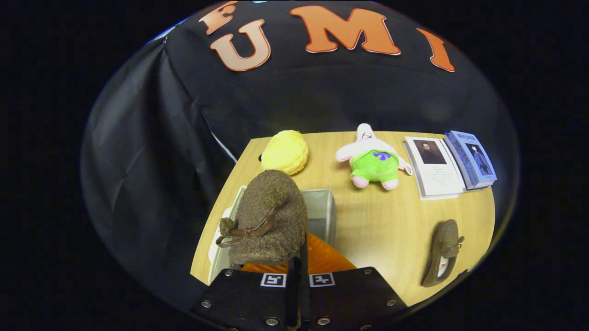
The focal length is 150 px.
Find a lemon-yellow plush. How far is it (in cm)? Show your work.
Location: (285, 151)
Endpoints: (265, 147), (308, 156)
Apparent size = sqrt((308 - 265)**2 + (156 - 147)**2) = 44 px
Actual size ~ 13.5 cm
Distance from the camera = focal length * actual size / apparent size = 150 * 13.5 / 44 = 46.0 cm
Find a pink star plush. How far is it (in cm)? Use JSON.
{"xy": [372, 158], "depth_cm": 33.5}
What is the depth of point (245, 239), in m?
0.105
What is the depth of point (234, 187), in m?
0.515
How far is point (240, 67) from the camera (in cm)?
46.9
